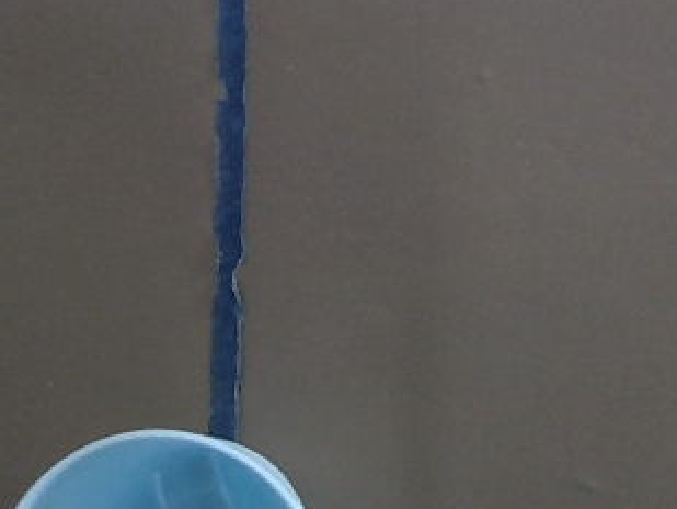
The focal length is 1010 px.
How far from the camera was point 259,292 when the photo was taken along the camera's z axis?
0.314 m

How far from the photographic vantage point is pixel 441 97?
318 mm

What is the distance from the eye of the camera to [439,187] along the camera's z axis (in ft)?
1.036

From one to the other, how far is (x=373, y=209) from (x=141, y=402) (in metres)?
0.093

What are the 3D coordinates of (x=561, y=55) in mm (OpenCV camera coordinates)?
(69, -62, 318)

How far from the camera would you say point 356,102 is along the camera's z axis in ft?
1.045

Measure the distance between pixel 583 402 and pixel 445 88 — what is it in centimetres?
10.3

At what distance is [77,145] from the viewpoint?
31.9 centimetres

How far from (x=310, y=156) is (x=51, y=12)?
0.322 feet

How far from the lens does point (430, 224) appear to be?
31.5 cm

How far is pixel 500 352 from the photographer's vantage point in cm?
31.2

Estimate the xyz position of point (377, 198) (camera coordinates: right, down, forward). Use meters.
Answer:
(0.012, -0.017, 0.316)

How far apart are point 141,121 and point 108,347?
0.072m

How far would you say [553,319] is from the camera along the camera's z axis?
0.312 metres

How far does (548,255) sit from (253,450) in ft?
0.353

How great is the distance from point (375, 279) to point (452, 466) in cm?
6.0

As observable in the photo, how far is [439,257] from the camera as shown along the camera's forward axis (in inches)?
12.37

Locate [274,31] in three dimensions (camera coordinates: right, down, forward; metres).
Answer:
(-0.020, -0.071, 0.321)
